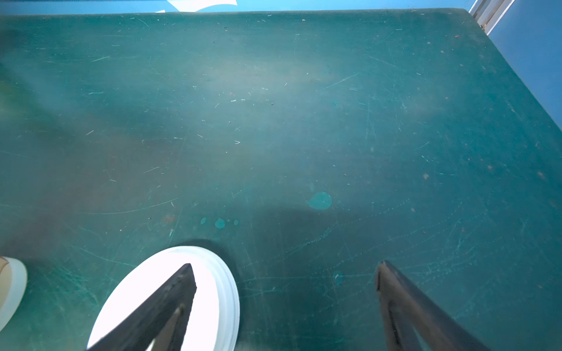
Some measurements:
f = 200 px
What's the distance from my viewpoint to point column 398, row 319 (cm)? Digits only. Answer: 8.2
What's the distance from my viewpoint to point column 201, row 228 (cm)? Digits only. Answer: 16.5
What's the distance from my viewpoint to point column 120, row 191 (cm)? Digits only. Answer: 18.5
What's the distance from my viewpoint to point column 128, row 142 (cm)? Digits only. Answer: 21.3
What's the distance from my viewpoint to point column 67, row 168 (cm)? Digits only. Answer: 19.9
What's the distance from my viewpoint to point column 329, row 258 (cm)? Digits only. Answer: 15.0
